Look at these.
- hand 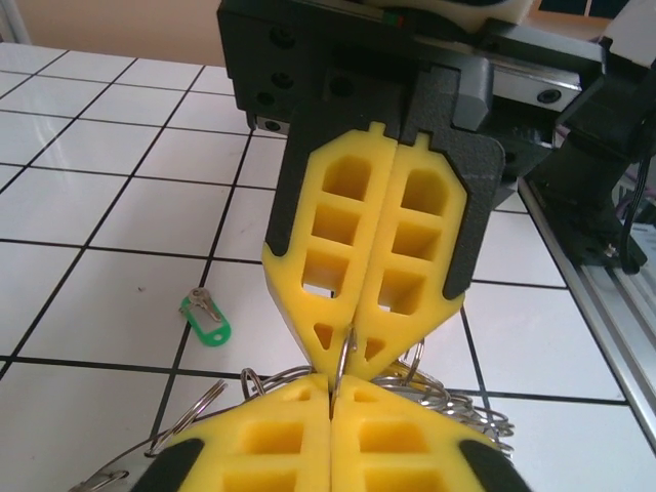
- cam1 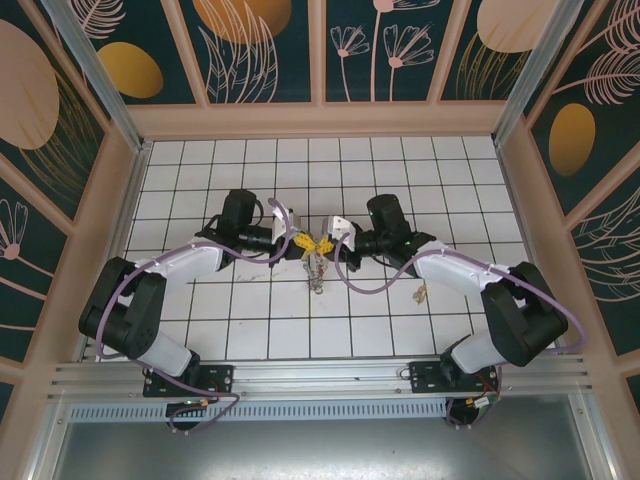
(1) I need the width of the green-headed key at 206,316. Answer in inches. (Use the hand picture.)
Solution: 0.9 inches.
